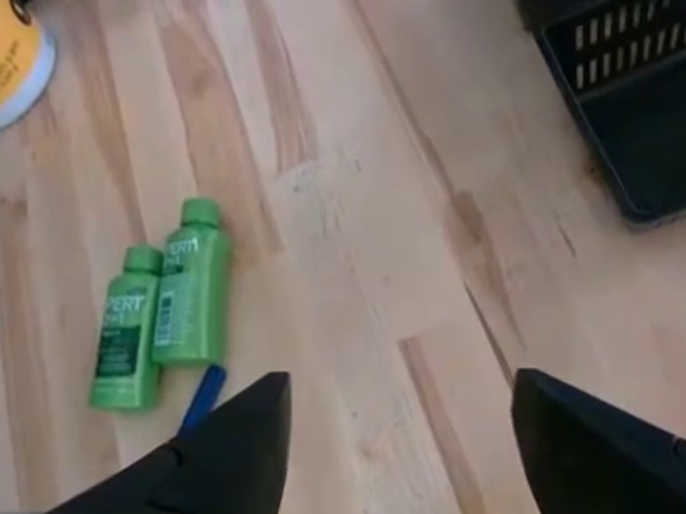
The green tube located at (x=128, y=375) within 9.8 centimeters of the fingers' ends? no
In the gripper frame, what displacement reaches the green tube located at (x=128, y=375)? 13.9 centimeters to the left / 8.8 centimeters down / 17.9 centimeters forward
